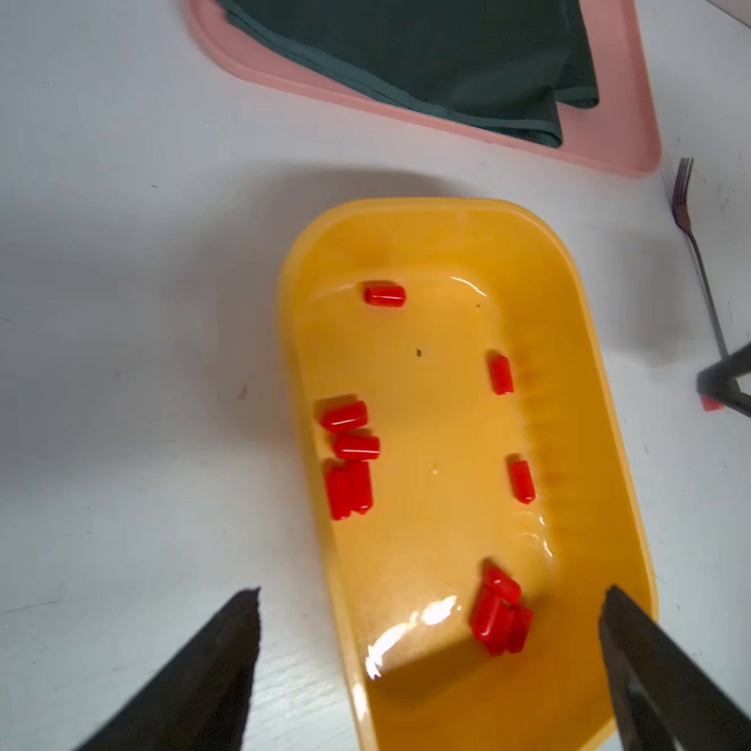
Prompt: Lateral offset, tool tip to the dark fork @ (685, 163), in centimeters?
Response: Right by 23.5 cm

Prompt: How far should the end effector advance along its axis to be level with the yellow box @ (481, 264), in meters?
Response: 0.197 m

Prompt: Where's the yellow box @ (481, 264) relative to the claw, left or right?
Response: Right

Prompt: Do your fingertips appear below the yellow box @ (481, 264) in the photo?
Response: Yes

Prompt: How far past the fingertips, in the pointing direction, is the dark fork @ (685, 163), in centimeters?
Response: 36.5 cm

